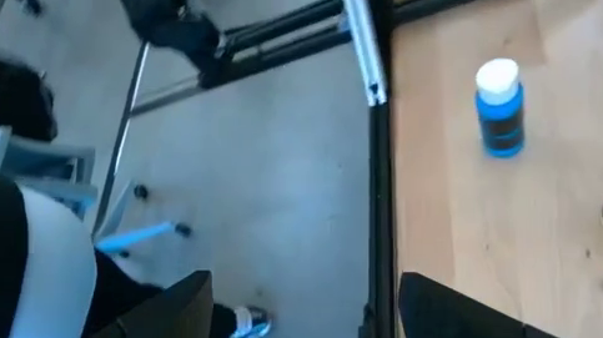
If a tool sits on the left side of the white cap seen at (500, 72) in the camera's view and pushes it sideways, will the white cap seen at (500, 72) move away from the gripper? yes
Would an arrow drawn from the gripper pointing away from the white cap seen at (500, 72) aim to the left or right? left
